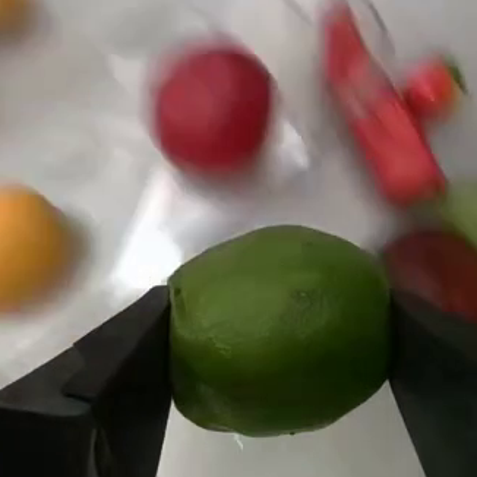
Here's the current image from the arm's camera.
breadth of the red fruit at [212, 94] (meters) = 0.059
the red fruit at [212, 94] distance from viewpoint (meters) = 0.224
